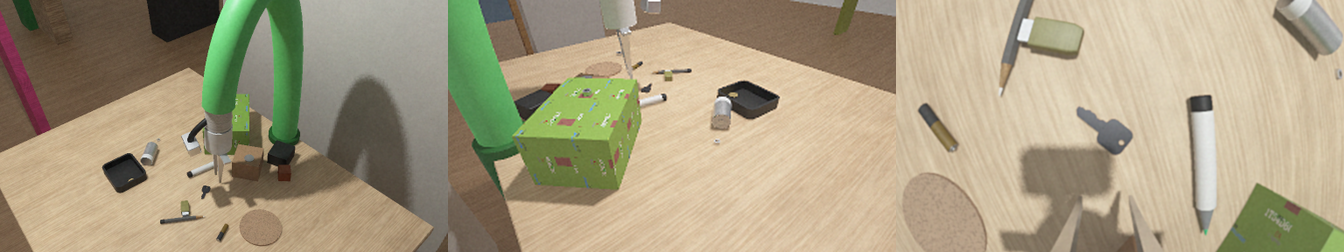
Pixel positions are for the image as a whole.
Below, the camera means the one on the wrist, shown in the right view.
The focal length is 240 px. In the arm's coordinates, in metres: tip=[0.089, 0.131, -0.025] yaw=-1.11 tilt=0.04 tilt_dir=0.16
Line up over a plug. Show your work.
Plug: pixel (1051, 36)
Where the gripper would land: (1104, 179)
Error right in the image ≈ -0.032 m
Error up in the image ≈ 0.097 m
Image right, in the arm's axes = (cos(yaw), sin(yaw)) = (cos(-1.11), sin(-1.11)) = (0.445, -0.896)
Image up, in the arm's axes = (-sin(yaw), cos(yaw)) = (0.896, 0.445)
Move = error right * image right + error up * image up = -0.032 * (0.445, -0.896) + 0.097 * (0.896, 0.445) = (0.073, 0.072) m
Goal = tip + move = (0.089, 0.131) + (0.073, 0.072) = (0.162, 0.203) m
Length of the move = sqrt(0.073^2 + 0.072^2) = 0.103 m
Lined up to begin with (within 0.02 m)? 0.103 >= 0.02, so no
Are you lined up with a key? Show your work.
Key: pixel (1107, 131)
Where the gripper would land: (1104, 179)
Error right in the image ≈ 0.001 m
Error up in the image ≈ 0.034 m
Image right, in the arm's axes = (cos(yaw), sin(yaw)) = (cos(-1.11), sin(-1.11)) = (0.445, -0.896)
Image up, in the arm's axes = (-sin(yaw), cos(yaw)) = (0.896, 0.445)
Move = error right * image right + error up * image up = 0.001 * (0.445, -0.896) + 0.034 * (0.896, 0.445) = (0.031, 0.014) m
Goal = tip + move = (0.089, 0.131) + (0.031, 0.014) = (0.120, 0.145) m
Length of the move = sqrt(0.031^2 + 0.014^2) = 0.034 m
Lined up (within 0.02 m)? 0.034 >= 0.02, so no
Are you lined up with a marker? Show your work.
Marker: pixel (1204, 156)
Where the gripper would land: (1104, 179)
Error right in the image ≈ 0.067 m
Error up in the image ≈ 0.018 m
Image right, in the arm's axes = (cos(yaw), sin(yaw)) = (cos(-1.11), sin(-1.11)) = (0.445, -0.896)
Image up, in the arm's axes = (-sin(yaw), cos(yaw)) = (0.896, 0.445)
Move = error right * image right + error up * image up = 0.067 * (0.445, -0.896) + 0.018 * (0.896, 0.445) = (0.046, -0.052) m
Goal = tip + move = (0.089, 0.131) + (0.046, -0.052) = (0.135, 0.079) m
Length of the move = sqrt(0.046^2 + (-0.052)^2) = 0.069 m
Lined up (within 0.02 m)? 0.069 >= 0.02, so no
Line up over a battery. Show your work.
Battery: pixel (938, 128)
Where the gripper would land: (1104, 179)
Error right in the image ≈ -0.125 m
Error up in the image ≈ 0.041 m
Image right, in the arm's axes = (cos(yaw), sin(yaw)) = (cos(-1.11), sin(-1.11)) = (0.445, -0.896)
Image up, in the arm's axes = (-sin(yaw), cos(yaw)) = (0.896, 0.445)
Move = error right * image right + error up * image up = -0.125 * (0.445, -0.896) + 0.041 * (0.896, 0.445) = (-0.019, 0.130) m
Goal = tip + move = (0.089, 0.131) + (-0.019, 0.130) = (0.070, 0.261) m
Length of the move = sqrt((-0.019)^2 + 0.130^2) = 0.131 m
Lined up to begin with (within 0.02 m)? 0.131 >= 0.02, so no
